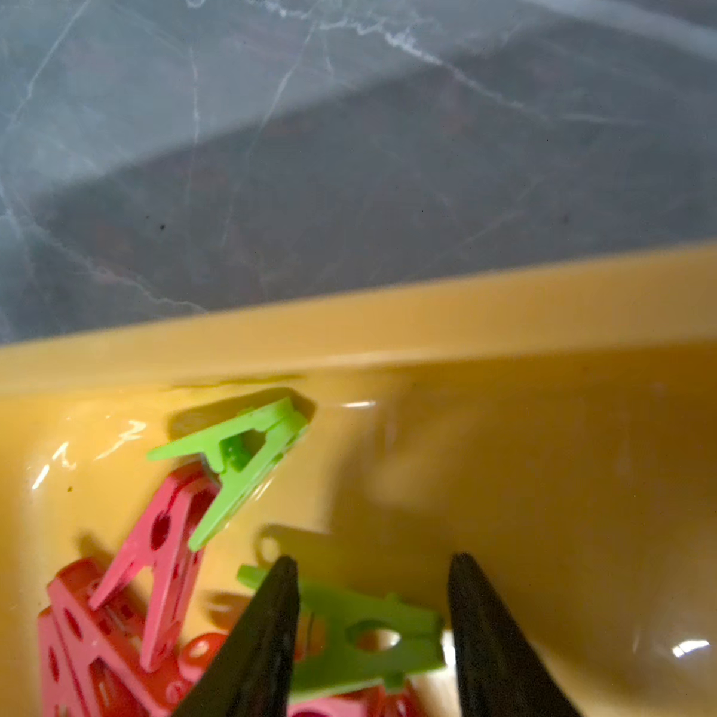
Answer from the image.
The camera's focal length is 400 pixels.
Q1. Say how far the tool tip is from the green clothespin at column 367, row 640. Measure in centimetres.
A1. It's 1.8 centimetres.

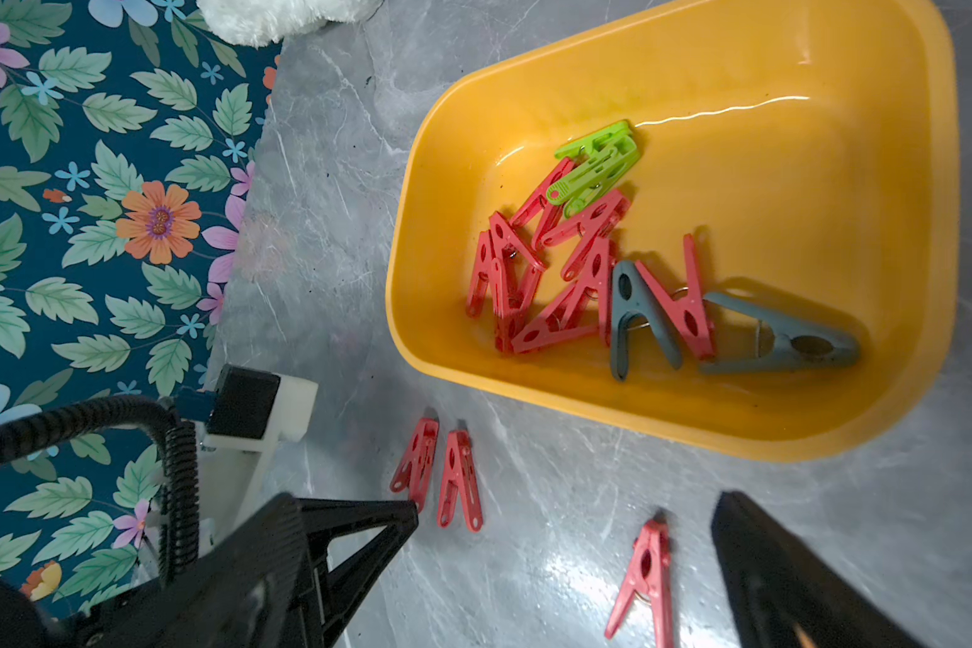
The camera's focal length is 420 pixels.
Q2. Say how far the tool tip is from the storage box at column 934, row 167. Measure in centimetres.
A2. It's 15.1 centimetres.

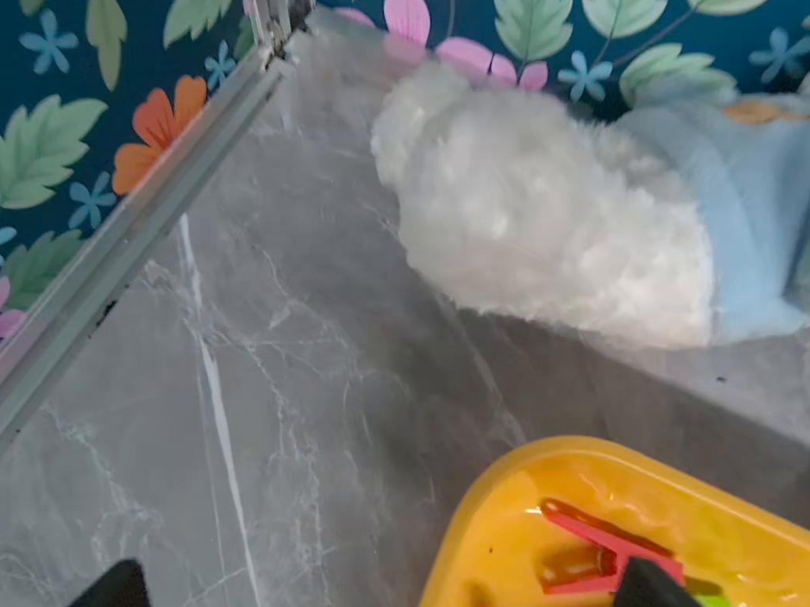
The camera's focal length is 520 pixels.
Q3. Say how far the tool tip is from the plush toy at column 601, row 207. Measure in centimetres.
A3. It's 13.3 centimetres.

